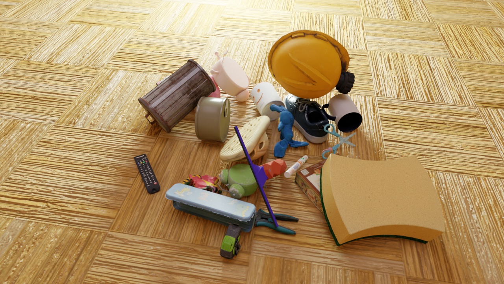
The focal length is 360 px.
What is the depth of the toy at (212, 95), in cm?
119.2
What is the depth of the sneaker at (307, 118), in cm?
110.9
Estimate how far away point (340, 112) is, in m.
1.073
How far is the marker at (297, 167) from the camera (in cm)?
95.3
